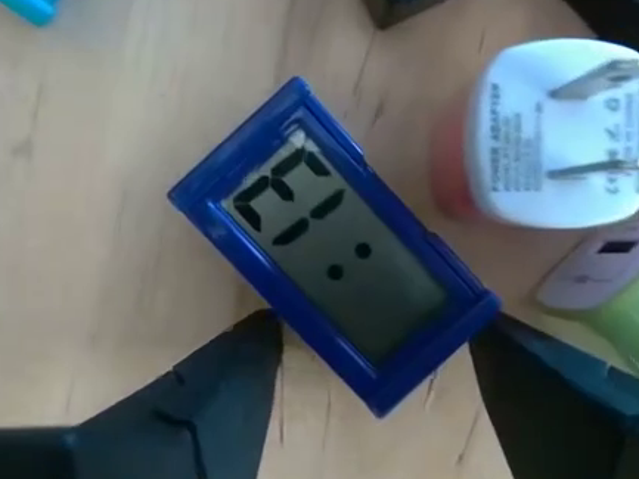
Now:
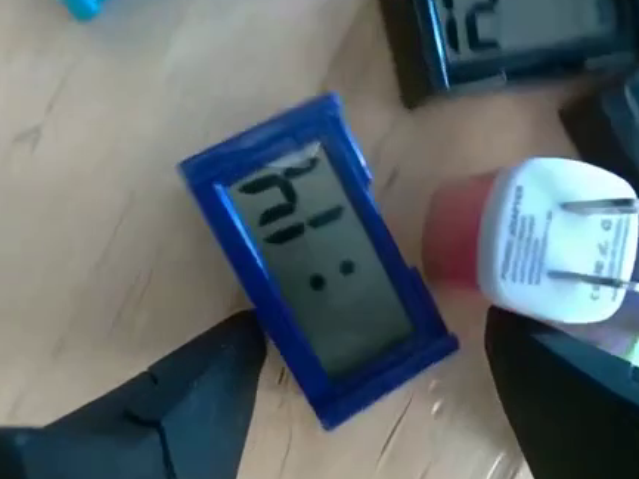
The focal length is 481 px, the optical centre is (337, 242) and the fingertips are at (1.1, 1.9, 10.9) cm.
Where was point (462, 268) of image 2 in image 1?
[462, 195]
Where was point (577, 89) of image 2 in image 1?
out of view
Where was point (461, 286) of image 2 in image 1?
[469, 217]
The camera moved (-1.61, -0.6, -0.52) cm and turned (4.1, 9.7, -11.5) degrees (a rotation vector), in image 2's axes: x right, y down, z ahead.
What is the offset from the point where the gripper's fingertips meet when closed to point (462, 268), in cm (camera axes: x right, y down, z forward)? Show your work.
In image 1: (462, 195)
Lens distortion: small
Without the rotation = (462, 195) rotated by (-4.1, -9.7, 11.5) degrees = (381, 247)
Parallax in x = 381 - 462 = -81 px
Pixels from centre = 381 - 337 = 44 px
Depth = (focal length × move right - pixels from centre × move ahead) / parallax = (481 × (-1.61) - 44 × (-0.52)) / (-81) = (-774.41 - (-22.88)) / (-81) = -751.53 / (-81) = 9.3 cm
Right of the camera = (x - centre x) × depth / focal length = (462 - 337) × 9.3 / 481 = 2.4 cm
Down from the camera = (y - centre y) × depth / focal length = (268 - 242) × 9.3 / 481 = 0.5 cm
From the fingertips = (right, down, depth) - fingertips = (2.4, 0.5, 9.3) - (1.1, 1.9, 10.9) = (1.3, -1.4, -1.6) cm
Would closing now pinch that exact spot? no
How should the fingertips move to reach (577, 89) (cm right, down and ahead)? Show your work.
In image 1: out of view, so can't triangulate
Depth ≈ 12.1 cm
Right of the camera = (x - centre x) × depth / focal length = (577 - 337) × 12.1 / 481 = 6.0 cm
Down from the camera = (y - centre y) × depth / focal length = (89 - 242) × 12.1 / 481 = -3.8 cm
From the fingertips = (right, down, depth) - fingertips = (6.0, -3.8, 12.1) - (1.1, 1.9, 10.9) = (4.9, -5.7, 1.2) cm
Would closing now pinch that exact spot? no
